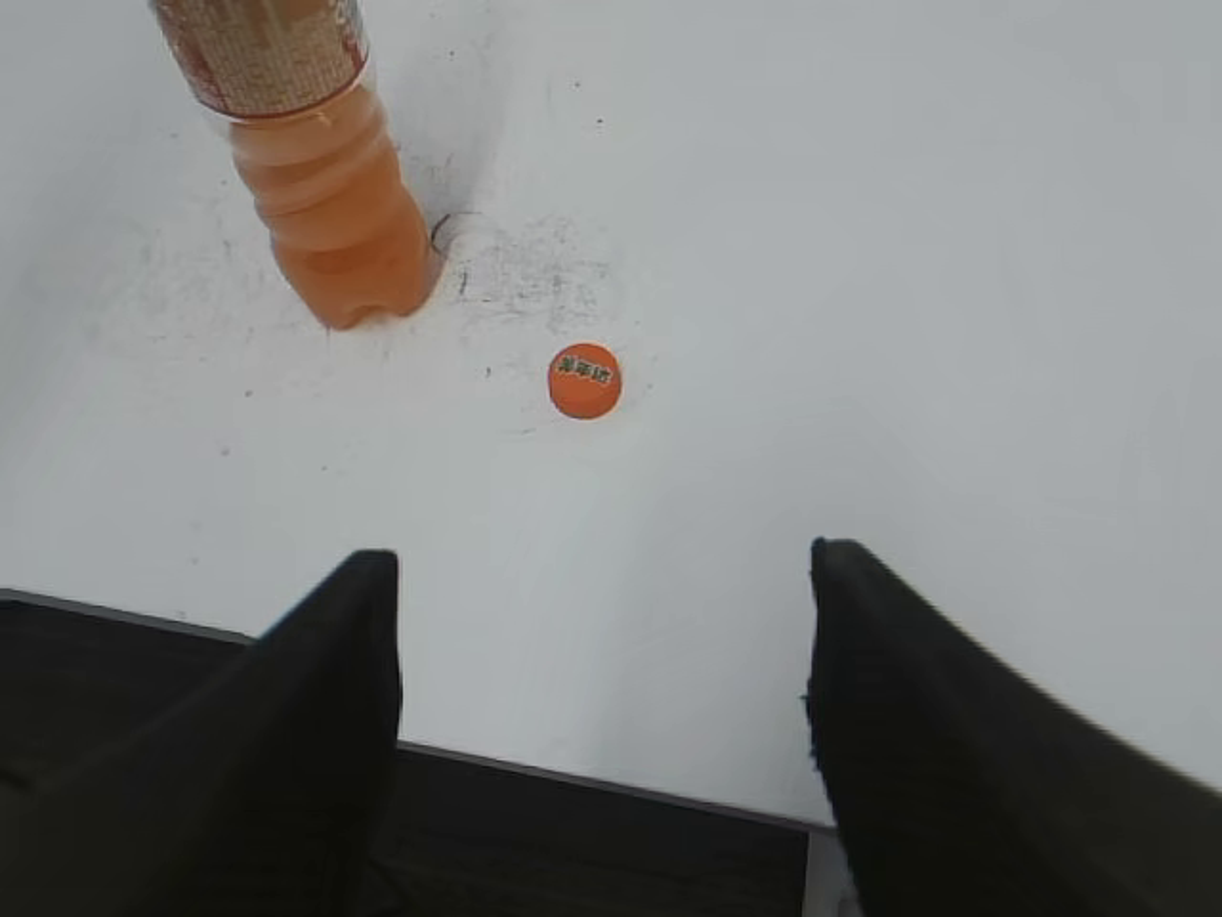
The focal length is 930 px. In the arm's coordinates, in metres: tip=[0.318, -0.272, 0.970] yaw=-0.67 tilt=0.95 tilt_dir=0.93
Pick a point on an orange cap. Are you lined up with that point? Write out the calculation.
Orange cap: pixel (583, 377)
Going straight down, the gripper lands at: (627, 820)
Gap right in the image ~ -0.013 m
Gap up in the image ~ 0.157 m
Image right, in the arm's axes = (cos(yaw), sin(yaw)) = (cos(-0.67), sin(-0.67)) = (0.784, -0.621)
Image up, in the arm's axes = (-sin(yaw), cos(yaw)) = (0.621, 0.784)
Move = gap right * image right + gap up * image up = -0.013 * (0.784, -0.621) + 0.157 * (0.621, 0.784) = (0.087, 0.131) m
Goal = tip + move = (0.318, -0.272) + (0.087, 0.131) = (0.405, -0.141) m
Distance to move = sqrt(0.087**2 + 0.131**2) = 0.157 m
Lined up (within 0.02 m)? 0.157 >= 0.02, so no
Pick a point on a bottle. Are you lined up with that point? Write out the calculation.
Bottle: pixel (281, 67)
Going straight down, the gripper lands at: (627, 820)
Gap right in the image ~ -0.096 m
Gap up in the image ~ 0.194 m
Image right, in the arm's axes = (cos(yaw), sin(yaw)) = (cos(-0.67), sin(-0.67)) = (0.784, -0.621)
Image up, in the arm's axes = (-sin(yaw), cos(yaw)) = (0.621, 0.784)
Move = gap right * image right + gap up * image up = -0.096 * (0.784, -0.621) + 0.194 * (0.621, 0.784) = (0.045, 0.212) m
Goal = tip + move = (0.318, -0.272) + (0.045, 0.212) = (0.363, -0.060) m
Distance to move = sqrt(0.045**2 + 0.212**2) = 0.217 m
Lined up (within 0.02 m)? 0.217 >= 0.02, so no
